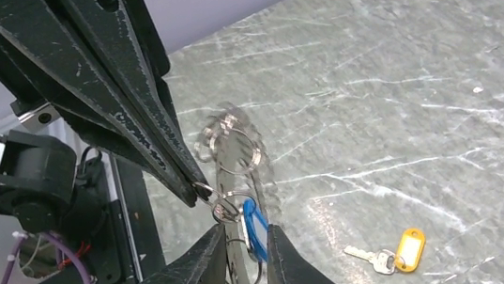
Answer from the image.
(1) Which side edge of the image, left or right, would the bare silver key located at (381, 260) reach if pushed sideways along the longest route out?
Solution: left
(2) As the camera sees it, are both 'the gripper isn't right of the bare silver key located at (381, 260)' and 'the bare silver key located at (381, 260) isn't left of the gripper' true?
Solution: yes
